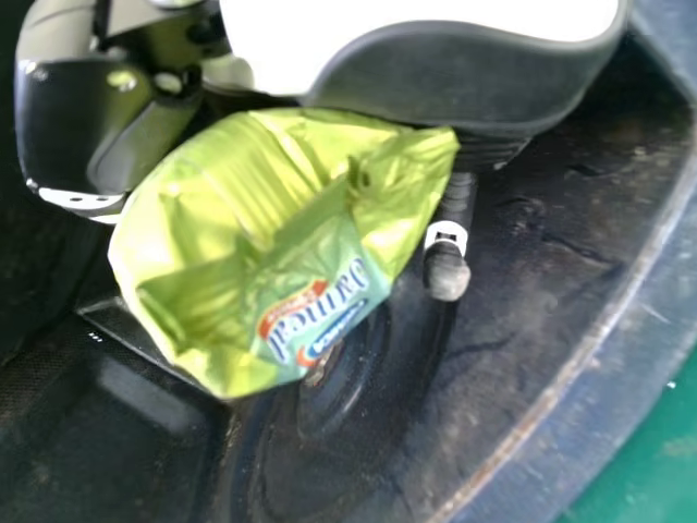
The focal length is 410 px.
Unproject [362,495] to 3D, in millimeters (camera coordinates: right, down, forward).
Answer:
(-5, 81, 124)

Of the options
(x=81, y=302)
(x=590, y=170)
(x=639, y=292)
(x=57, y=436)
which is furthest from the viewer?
(x=81, y=302)

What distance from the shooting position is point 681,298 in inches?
3.16

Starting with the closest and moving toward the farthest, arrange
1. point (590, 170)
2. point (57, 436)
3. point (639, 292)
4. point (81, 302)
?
point (639, 292) < point (590, 170) < point (57, 436) < point (81, 302)

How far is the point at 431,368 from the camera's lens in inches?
5.13

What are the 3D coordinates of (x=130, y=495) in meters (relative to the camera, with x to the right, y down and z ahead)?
(-0.171, 0.166, 0.221)

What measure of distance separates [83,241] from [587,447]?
35.7 cm

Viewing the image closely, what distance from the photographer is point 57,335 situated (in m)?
0.28

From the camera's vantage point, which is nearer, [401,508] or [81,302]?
[401,508]

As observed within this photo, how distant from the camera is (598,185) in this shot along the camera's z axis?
102mm

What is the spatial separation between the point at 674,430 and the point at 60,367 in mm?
376

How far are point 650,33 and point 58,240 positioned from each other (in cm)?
34.9

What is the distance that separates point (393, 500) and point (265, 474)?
0.492 feet

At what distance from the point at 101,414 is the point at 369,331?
0.23 meters

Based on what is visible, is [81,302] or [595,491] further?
[81,302]

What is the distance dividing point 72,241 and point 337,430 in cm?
25.3

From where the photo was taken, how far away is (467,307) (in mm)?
129

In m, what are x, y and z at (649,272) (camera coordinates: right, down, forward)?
(0.059, 0.004, 0.077)

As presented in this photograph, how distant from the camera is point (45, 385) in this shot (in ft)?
0.76

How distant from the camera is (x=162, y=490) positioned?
0.24 metres

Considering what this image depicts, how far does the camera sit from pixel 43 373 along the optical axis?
23.8cm

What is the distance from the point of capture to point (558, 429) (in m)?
0.08
